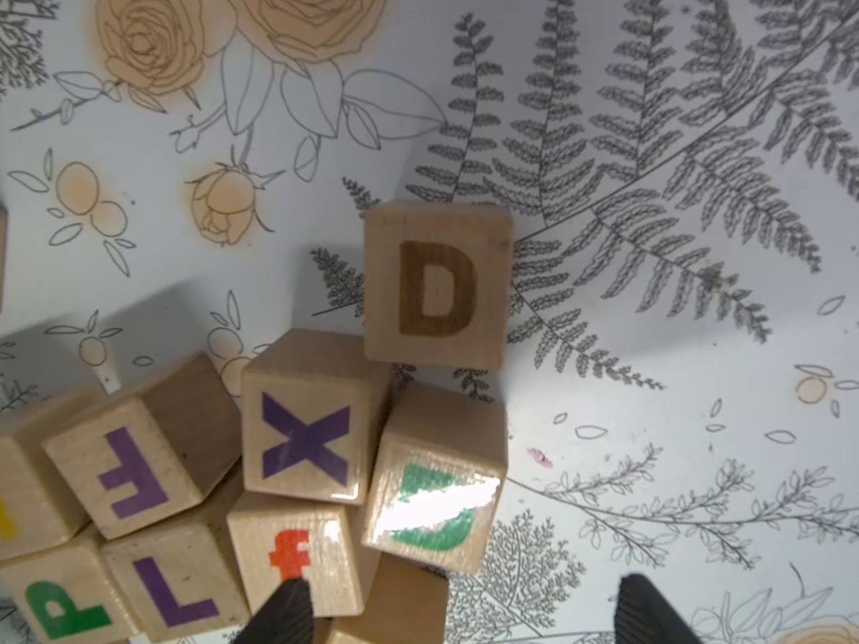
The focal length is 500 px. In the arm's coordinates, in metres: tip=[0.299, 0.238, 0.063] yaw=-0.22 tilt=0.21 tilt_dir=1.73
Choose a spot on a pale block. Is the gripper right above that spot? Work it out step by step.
Pale block: at (314, 387)
Where the gripper would land: (468, 526)
Error right in the image ≈ -0.035 m
Error up in the image ≈ 0.031 m
Image right, in the arm's axes = (cos(yaw), sin(yaw)) = (cos(-0.22), sin(-0.22)) = (0.976, -0.218)
Image up, in the arm's axes = (-sin(yaw), cos(yaw)) = (0.218, 0.976)
Move = error right × image right + error up × image up = -0.035 × (0.976, -0.218) + 0.031 × (0.218, 0.976) = (-0.027, 0.038) m
Target = tip + move = (0.299, 0.238) + (-0.027, 0.038) = (0.272, 0.276) m
Distance to move = √((-0.027)² + 0.038²) = 0.047 m
Lined up (within 0.02 m)? 0.047 ≥ 0.02, so no
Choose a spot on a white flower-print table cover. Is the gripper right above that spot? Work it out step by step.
White flower-print table cover: at (801, 96)
Where the gripper would land: (468, 526)
Error right in the image ≈ 0.074 m
Error up in the image ≈ 0.090 m
Image right, in the arm's axes = (cos(yaw), sin(yaw)) = (cos(-0.22), sin(-0.22)) = (0.976, -0.218)
Image up, in the arm's axes = (-sin(yaw), cos(yaw)) = (0.218, 0.976)
Move = error right × image right + error up × image up = 0.074 × (0.976, -0.218) + 0.090 × (0.218, 0.976) = (0.092, 0.072) m
Target = tip + move = (0.299, 0.238) + (0.092, 0.072) = (0.391, 0.310) m
Distance to move = √(0.092² + 0.072²) = 0.117 m
Lined up (within 0.02 m)? 0.117 ≥ 0.02, so no
